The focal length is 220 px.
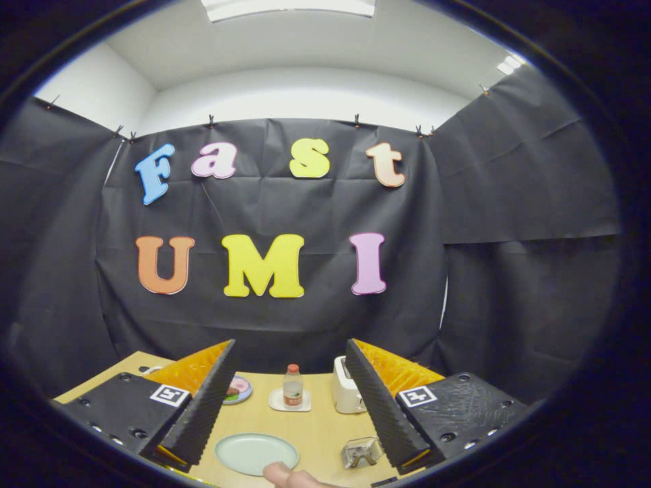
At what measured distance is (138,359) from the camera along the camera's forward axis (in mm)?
568

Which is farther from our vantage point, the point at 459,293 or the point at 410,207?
the point at 410,207

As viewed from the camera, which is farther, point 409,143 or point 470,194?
point 409,143

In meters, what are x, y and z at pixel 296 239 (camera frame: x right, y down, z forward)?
(-0.126, -0.022, 0.931)

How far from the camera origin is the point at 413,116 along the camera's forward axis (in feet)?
3.584

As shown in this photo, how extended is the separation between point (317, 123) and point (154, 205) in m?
0.987

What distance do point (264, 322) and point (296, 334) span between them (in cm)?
15.7

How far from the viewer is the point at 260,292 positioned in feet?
2.892

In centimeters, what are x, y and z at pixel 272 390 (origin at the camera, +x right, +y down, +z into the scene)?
(-17.1, 62.4, 61.2)

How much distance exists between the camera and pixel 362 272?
948mm

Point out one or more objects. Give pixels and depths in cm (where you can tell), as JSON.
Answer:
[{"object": "white toaster", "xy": [344, 393], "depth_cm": 46.3}, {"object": "wooden table", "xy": [317, 423]}, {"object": "small bottle", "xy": [293, 386], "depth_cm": 47.9}, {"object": "small wire cutlery holder", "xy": [361, 452]}, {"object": "pale green plate", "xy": [256, 453]}]

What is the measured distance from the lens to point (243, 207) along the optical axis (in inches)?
35.47

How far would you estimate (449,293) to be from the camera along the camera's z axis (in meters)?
0.907

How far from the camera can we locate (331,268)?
3.078 feet

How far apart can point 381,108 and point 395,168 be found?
0.528 m

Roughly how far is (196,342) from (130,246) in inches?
25.83

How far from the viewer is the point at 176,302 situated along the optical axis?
0.801 metres

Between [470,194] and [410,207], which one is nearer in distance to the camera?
[470,194]
